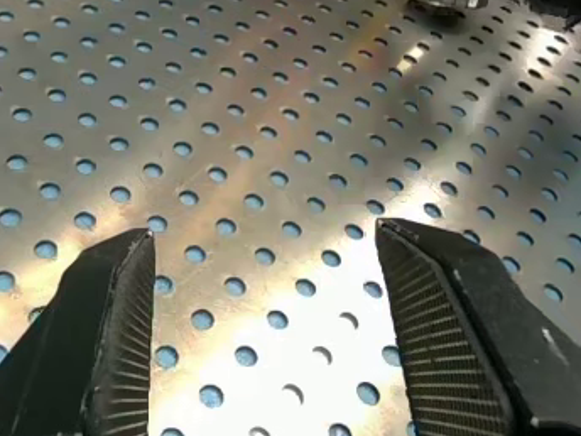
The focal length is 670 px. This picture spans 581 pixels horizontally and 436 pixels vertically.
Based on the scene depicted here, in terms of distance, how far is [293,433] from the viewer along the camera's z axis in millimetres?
174

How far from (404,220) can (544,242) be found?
0.158m

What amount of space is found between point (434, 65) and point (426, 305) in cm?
23.3

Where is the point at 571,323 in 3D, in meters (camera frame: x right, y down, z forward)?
(0.090, 0.033, 0.231)

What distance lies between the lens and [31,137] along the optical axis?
0.208 metres

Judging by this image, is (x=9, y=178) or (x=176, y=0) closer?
(x=9, y=178)

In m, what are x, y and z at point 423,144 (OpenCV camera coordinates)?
(0.051, -0.029, 0.269)

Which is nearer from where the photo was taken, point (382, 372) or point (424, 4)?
point (382, 372)

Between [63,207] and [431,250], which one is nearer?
[431,250]

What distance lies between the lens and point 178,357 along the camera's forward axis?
0.175 metres

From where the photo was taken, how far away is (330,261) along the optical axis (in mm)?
216

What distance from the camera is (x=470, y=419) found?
0.249 ft

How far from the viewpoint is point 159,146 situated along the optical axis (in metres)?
0.221

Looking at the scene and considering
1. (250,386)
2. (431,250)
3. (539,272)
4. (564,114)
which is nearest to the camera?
(431,250)

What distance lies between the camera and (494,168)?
26.8cm

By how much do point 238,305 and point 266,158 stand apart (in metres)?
0.063

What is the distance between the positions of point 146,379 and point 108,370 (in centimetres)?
2.5

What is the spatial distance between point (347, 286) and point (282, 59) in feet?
0.357

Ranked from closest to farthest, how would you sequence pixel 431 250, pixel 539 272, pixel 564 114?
pixel 431 250, pixel 539 272, pixel 564 114

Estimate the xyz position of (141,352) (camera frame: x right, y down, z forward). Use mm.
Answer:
(-20, 18, 90)

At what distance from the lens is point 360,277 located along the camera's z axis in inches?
8.40

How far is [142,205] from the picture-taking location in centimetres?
20.3

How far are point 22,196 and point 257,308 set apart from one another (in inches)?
3.05
